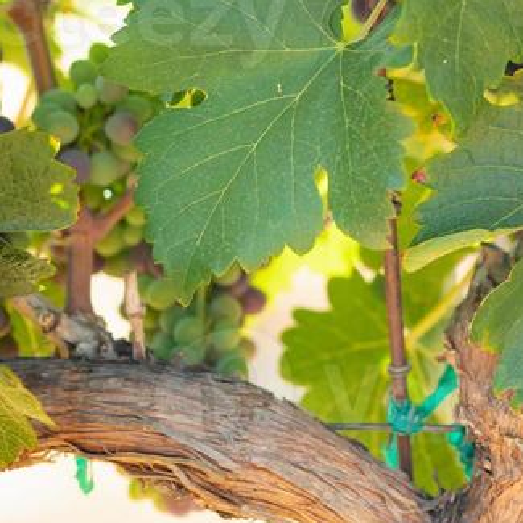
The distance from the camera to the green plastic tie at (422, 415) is 1.132 meters.
